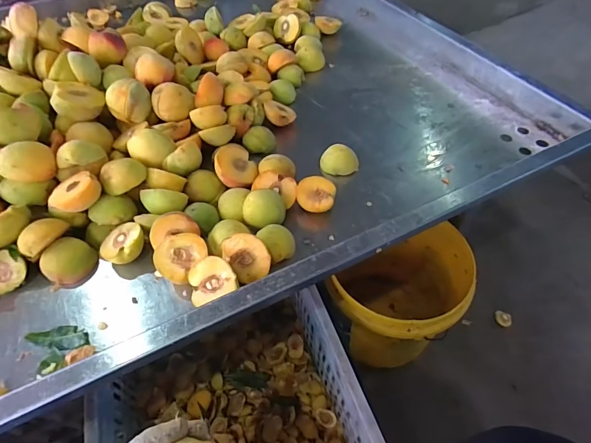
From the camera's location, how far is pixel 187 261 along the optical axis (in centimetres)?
46.4

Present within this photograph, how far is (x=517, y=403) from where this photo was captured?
732 millimetres

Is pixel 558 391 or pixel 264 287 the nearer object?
pixel 264 287

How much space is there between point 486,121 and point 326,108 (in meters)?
0.29

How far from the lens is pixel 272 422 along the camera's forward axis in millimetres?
635

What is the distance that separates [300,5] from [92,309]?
2.869ft

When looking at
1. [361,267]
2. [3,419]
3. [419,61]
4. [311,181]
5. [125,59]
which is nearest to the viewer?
[3,419]

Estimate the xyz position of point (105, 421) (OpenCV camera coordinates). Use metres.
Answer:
(-0.262, 0.275, 0.511)

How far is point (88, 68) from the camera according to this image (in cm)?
59.8

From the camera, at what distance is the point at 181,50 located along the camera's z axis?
770mm

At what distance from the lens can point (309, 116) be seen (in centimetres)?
71.6

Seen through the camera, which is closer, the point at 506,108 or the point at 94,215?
the point at 94,215

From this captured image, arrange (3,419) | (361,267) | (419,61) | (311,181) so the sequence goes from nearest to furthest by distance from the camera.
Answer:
(3,419) < (311,181) < (419,61) < (361,267)

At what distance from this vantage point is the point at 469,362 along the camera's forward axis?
79.9cm

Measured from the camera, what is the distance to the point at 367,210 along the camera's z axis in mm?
552

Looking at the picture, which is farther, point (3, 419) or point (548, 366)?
point (548, 366)

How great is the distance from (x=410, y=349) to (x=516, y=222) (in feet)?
1.64

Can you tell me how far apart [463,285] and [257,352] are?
0.41 meters

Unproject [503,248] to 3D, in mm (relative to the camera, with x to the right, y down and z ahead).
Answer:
(537, 70, 960)

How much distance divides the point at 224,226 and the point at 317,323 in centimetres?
22.5

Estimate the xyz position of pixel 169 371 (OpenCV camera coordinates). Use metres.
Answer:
(-0.235, 0.279, 0.692)

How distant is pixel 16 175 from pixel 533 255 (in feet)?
3.57

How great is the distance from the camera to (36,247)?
0.46m
